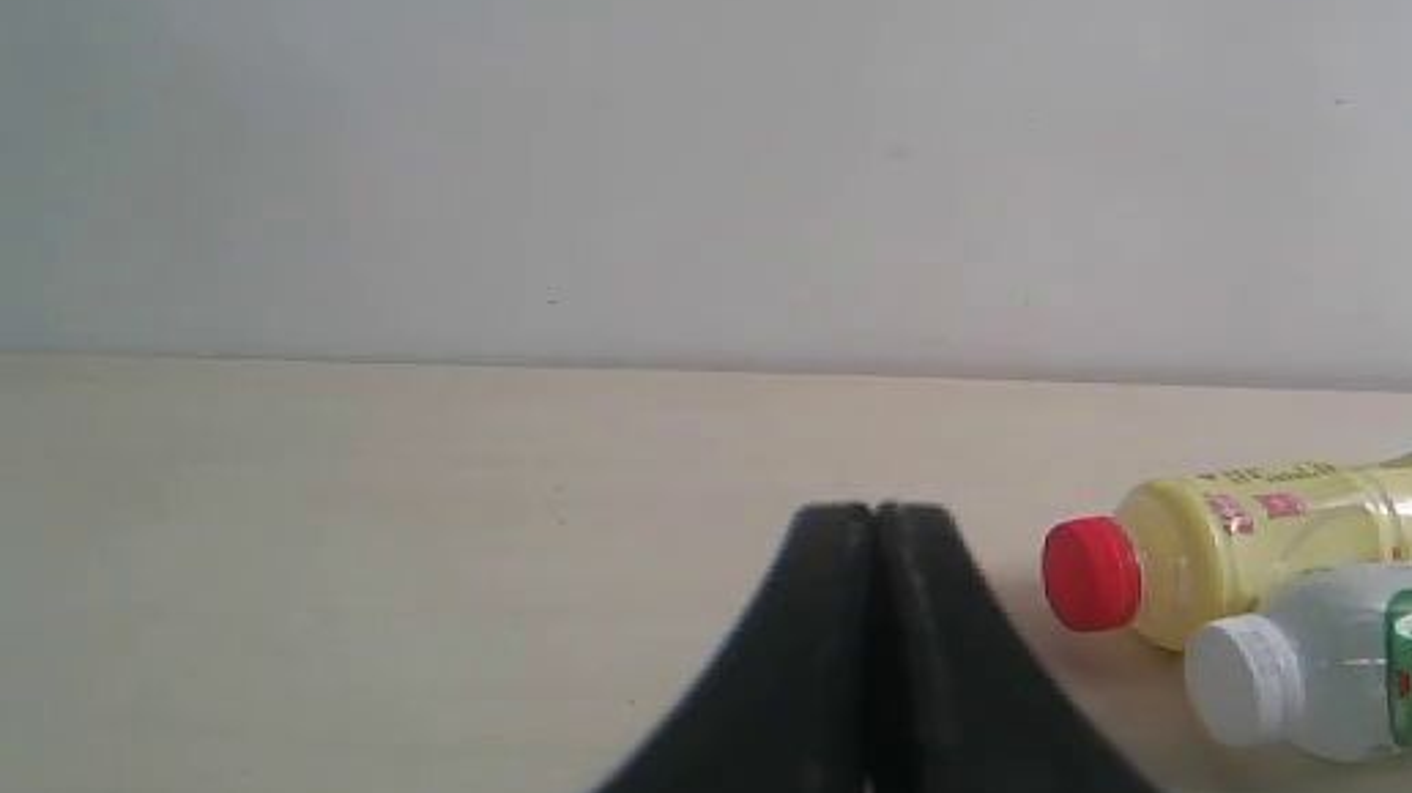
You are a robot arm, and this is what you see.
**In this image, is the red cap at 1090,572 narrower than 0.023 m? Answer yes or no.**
no

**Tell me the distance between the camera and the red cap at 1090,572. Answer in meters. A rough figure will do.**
Depth: 0.49 m.

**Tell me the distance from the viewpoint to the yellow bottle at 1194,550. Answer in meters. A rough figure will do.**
0.49 m.

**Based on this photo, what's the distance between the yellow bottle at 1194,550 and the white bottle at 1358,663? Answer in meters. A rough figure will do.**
Roughly 0.07 m.

